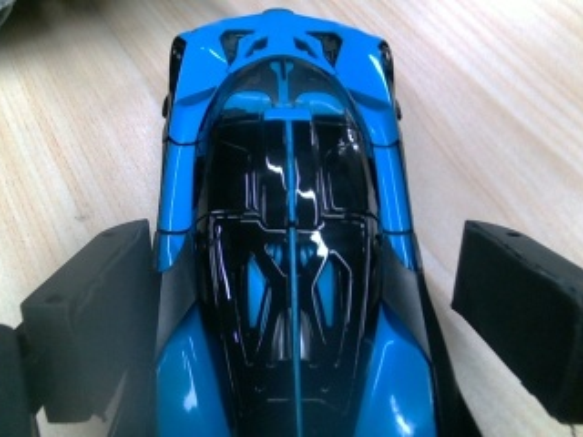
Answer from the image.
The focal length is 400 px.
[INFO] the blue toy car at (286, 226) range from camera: 2.9 in
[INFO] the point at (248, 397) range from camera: 2.6 in
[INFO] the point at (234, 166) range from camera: 3.2 in
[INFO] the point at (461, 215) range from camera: 5.2 in
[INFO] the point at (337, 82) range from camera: 3.8 in
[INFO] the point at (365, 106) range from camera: 4.2 in
